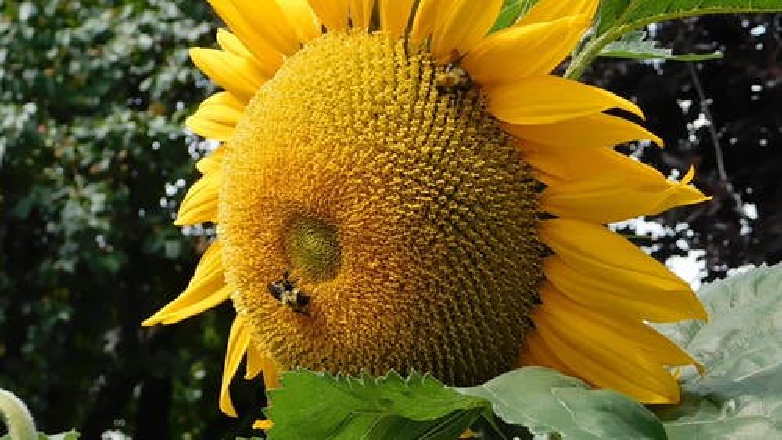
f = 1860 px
<question>Camera-to-flower disc florets located at 379,216 range (cm)?</question>
<answer>64.9 cm.</answer>
<question>Is the yellow petal located at 610,257 out past 30 cm from the camera? (yes/no)</question>
<answer>Yes.</answer>
<question>Could you check which is nearer to the camera, the point at 297,44 or the sunflower leaf located at 369,407?</question>
<answer>The sunflower leaf located at 369,407.</answer>
